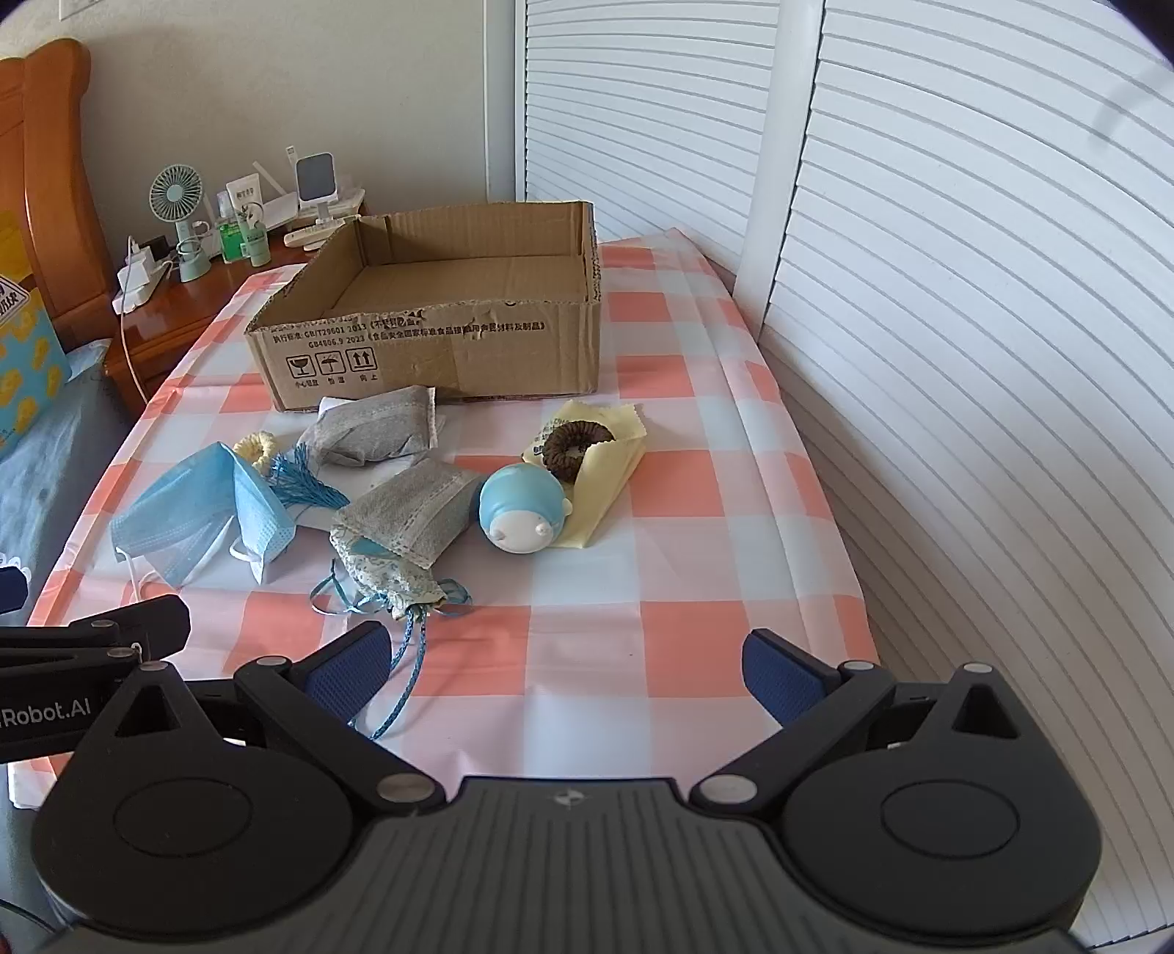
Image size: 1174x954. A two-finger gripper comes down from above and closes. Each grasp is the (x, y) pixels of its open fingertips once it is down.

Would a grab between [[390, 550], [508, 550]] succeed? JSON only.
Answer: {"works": false, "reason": "finger_hits_object"}

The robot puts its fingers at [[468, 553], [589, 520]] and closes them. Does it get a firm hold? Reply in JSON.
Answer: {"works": true}

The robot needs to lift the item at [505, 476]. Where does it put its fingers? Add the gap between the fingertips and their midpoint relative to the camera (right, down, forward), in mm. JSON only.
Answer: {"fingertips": [[467, 522], [586, 522]], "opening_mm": 66, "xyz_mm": [-24, 10, 304]}

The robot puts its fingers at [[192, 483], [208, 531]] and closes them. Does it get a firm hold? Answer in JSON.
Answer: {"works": true}

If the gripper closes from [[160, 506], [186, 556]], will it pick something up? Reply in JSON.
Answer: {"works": true}

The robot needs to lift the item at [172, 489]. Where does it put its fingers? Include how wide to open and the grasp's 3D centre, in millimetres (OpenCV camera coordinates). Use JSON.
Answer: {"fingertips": [[221, 536], [291, 481]], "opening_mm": 58, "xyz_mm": [-194, 3, 300]}

